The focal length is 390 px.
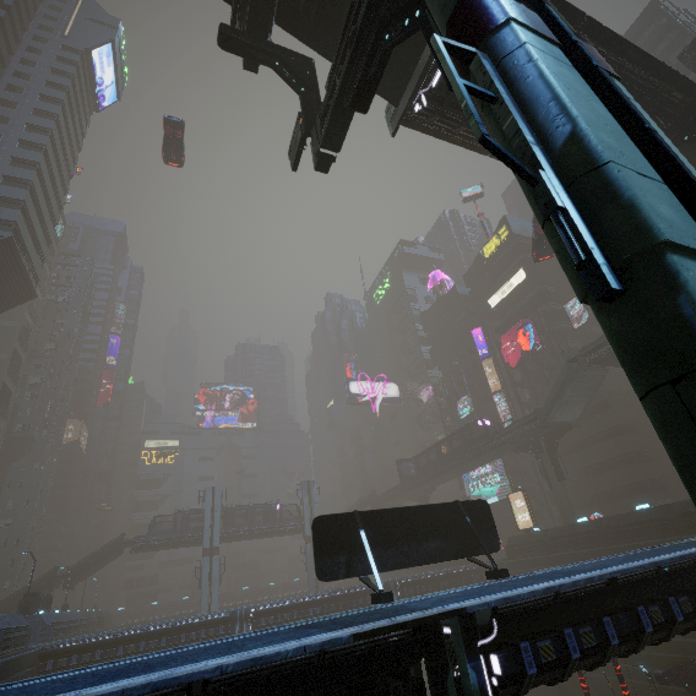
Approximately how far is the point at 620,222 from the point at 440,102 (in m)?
14.7

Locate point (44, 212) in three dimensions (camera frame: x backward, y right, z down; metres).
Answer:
(-46.37, -33.97, -15.14)

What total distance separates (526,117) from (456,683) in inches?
409

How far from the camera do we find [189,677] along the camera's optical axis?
18.2ft

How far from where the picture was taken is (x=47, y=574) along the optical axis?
47.3 metres

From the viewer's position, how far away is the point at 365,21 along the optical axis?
10.0 meters

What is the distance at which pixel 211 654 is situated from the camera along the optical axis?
7127 millimetres

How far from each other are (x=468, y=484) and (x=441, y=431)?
17176 millimetres

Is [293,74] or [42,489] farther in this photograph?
[42,489]

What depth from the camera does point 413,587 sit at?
37046mm

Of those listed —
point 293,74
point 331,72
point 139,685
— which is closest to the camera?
point 139,685

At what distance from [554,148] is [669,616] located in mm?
12797

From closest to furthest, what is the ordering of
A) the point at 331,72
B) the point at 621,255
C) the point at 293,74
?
the point at 621,255 < the point at 331,72 < the point at 293,74

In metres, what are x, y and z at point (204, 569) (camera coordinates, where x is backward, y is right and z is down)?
(-51.28, -18.59, 28.98)

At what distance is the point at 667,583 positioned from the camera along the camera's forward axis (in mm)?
10063

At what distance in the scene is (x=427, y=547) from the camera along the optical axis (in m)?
14.2

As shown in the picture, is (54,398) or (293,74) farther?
(54,398)

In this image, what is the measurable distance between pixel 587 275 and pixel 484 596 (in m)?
8.74

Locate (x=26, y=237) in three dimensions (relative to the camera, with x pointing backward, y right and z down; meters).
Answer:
(-41.86, -32.53, -11.17)

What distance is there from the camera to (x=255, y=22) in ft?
49.4

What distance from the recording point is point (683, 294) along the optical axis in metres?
2.57

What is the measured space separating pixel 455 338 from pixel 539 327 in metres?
17.1
